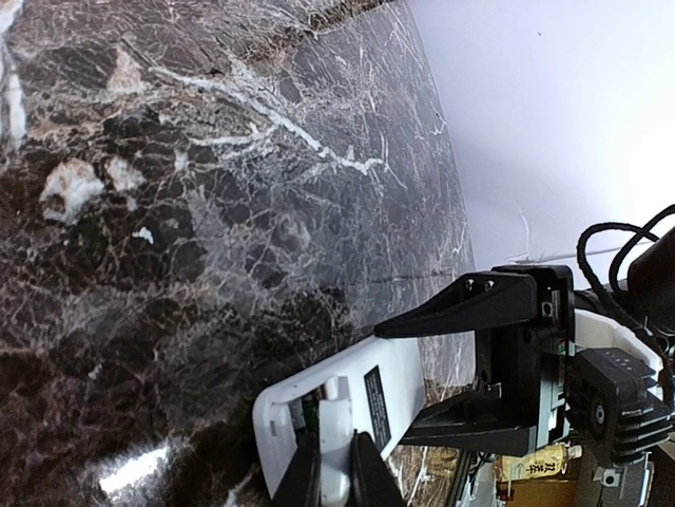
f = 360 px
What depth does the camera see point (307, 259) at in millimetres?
Its depth is about 147 mm.
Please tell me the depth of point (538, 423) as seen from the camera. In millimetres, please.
It's 153 mm away.
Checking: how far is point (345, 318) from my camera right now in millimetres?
Approximately 168 mm.
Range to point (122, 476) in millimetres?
Roughly 64 mm.
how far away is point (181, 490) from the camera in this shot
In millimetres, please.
It's 77 mm away.
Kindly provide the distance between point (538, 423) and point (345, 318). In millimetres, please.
I'd say 117 mm.
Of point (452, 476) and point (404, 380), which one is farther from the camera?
My answer is point (452, 476).
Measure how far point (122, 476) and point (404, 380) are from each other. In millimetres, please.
About 141 mm, straight-line.
